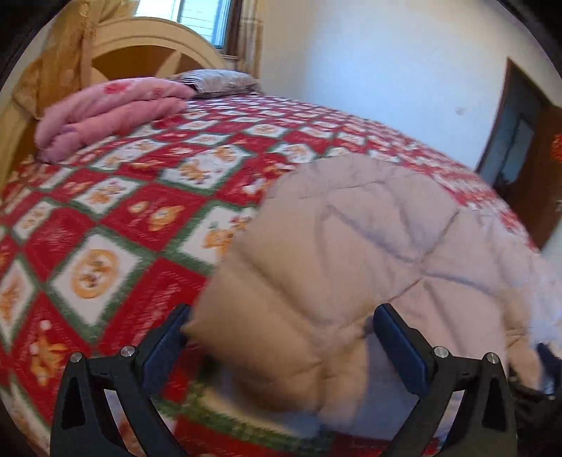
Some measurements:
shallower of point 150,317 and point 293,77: point 150,317
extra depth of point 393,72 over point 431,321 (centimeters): 123
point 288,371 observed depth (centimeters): 8
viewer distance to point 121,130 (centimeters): 40
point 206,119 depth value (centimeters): 51
